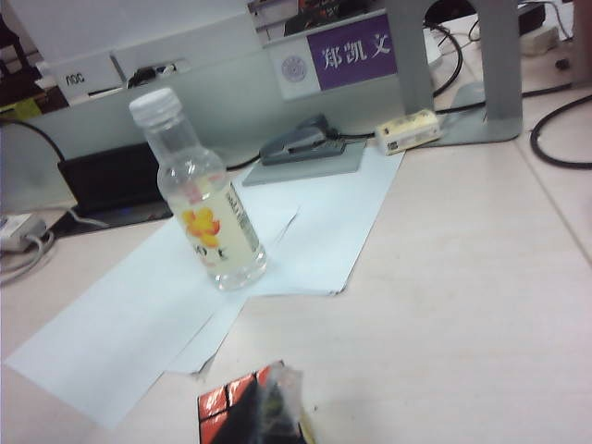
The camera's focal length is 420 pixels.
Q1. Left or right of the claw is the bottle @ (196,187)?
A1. left

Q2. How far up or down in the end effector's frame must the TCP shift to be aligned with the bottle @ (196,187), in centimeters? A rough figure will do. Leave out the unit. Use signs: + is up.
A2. -9

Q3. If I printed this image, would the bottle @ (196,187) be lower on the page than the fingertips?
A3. no

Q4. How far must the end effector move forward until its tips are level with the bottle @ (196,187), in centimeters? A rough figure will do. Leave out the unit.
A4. 27

